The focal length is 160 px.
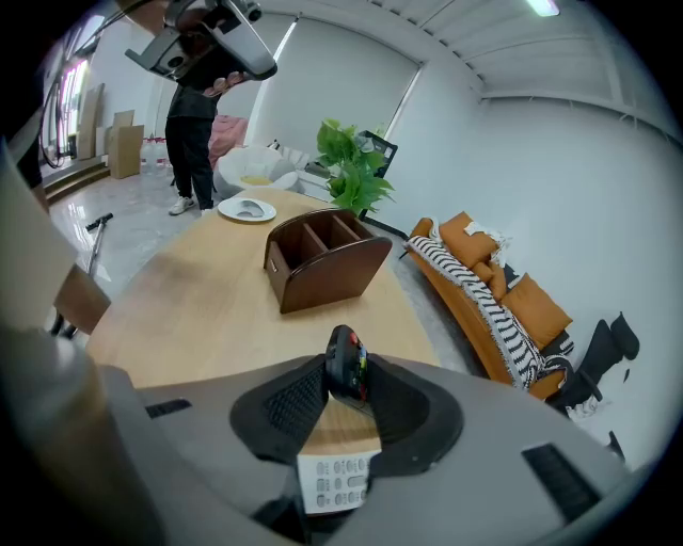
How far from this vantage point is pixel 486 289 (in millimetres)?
1038

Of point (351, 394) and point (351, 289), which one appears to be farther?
point (351, 289)

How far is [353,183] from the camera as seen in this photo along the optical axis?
367 millimetres

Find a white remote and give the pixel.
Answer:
[335,483]

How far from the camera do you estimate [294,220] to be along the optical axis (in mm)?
228

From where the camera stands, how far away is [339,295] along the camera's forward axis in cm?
26.0

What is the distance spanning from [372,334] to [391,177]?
7.863ft

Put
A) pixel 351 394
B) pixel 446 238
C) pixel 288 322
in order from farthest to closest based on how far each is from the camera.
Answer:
pixel 446 238 > pixel 288 322 > pixel 351 394

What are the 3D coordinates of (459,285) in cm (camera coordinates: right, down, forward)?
(81.8, 7.2, 99.6)

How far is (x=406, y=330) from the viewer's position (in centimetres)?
27.7

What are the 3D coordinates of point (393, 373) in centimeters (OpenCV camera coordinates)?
(2.6, 5.2, 7.5)

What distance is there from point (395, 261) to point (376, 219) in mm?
1031

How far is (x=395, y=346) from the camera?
0.24 metres

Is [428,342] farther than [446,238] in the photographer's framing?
No

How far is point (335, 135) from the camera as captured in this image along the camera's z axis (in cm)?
34.2

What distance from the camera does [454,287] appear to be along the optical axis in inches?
40.54

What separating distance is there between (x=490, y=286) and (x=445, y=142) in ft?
6.85

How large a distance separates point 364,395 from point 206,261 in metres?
0.28
